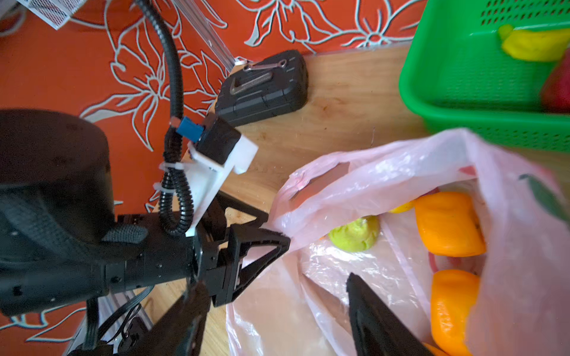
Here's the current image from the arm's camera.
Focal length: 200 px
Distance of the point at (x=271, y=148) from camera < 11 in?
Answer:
nope
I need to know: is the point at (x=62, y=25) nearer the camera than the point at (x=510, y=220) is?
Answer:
nope
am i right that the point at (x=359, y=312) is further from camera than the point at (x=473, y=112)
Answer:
nope
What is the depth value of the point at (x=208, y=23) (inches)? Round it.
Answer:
25
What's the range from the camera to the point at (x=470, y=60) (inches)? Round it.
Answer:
13
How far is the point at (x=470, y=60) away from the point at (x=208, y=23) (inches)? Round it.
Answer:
27
